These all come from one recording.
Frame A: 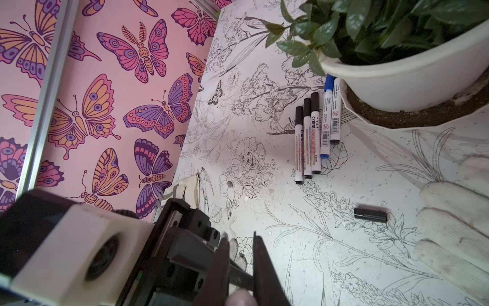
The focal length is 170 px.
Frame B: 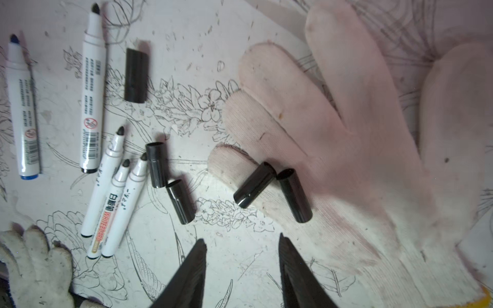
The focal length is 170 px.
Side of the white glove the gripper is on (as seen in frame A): left
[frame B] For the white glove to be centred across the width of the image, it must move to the left.
